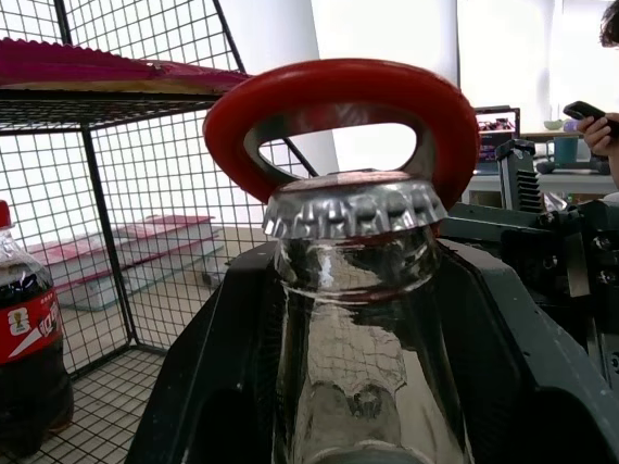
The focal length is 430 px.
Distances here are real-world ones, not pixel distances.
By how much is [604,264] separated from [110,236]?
0.389m

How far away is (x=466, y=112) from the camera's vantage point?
63 millimetres

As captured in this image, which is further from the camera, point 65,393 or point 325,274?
point 65,393

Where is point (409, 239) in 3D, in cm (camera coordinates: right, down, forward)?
(1.7, 0.1, 7.0)

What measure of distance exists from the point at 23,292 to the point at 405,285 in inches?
10.18

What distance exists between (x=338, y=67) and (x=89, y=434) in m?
0.308

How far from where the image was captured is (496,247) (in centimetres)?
13.2

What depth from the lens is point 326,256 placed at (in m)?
0.069

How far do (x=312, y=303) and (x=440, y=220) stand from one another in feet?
0.086

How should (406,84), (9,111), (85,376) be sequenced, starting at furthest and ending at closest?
(85,376), (9,111), (406,84)

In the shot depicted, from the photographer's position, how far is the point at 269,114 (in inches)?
2.58

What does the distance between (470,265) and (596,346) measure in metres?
0.066

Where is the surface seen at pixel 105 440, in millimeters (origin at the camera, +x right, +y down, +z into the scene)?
(-129, 133, 273)

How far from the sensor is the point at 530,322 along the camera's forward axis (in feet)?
0.211

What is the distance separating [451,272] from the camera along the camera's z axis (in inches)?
3.07

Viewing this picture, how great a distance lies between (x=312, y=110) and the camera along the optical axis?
2.53 inches

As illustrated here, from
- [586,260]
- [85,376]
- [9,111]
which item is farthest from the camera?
[85,376]

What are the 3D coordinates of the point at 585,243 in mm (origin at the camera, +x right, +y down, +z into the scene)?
(79, 3, 118)

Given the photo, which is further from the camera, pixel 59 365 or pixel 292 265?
pixel 59 365

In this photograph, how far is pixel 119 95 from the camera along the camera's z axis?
195mm

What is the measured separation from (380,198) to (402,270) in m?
0.012

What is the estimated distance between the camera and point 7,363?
24.3 cm

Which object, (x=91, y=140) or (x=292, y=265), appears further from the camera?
(x=91, y=140)
